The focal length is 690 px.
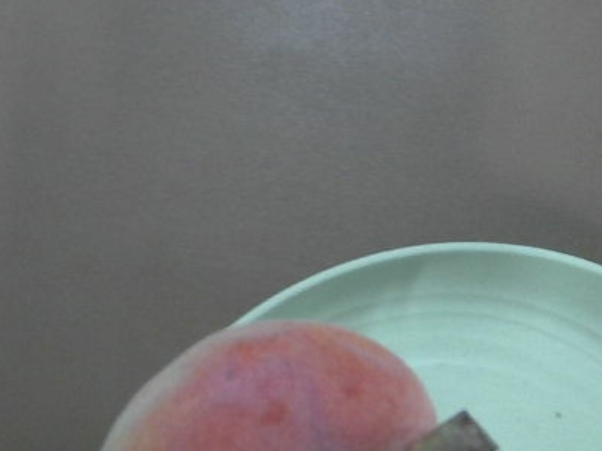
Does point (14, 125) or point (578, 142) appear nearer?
point (14, 125)

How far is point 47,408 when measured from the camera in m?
0.225

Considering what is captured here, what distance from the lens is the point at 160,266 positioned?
231 mm

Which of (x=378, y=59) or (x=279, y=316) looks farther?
(x=378, y=59)

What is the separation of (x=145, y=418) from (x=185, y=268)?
9.5 centimetres

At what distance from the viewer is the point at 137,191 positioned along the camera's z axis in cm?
23.1

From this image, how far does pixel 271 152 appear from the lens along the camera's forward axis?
238mm

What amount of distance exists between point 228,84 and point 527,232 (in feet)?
0.378

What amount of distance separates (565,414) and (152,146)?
164 mm

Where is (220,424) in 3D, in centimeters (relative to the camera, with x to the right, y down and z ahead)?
(-1.5, 3.8, 13.2)

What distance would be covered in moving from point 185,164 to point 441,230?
9.1cm

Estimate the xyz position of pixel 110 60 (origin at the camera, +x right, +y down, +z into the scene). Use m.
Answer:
(-0.065, -0.057, 0.232)

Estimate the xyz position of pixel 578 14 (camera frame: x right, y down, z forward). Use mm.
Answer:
(98, -75, 254)

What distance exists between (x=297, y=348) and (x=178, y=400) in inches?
1.04

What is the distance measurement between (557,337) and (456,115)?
81 mm

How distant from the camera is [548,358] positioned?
0.237 m

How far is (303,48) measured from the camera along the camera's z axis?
0.789 ft

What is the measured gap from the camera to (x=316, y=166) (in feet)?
0.786

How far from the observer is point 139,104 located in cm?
23.3

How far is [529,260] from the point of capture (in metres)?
0.219
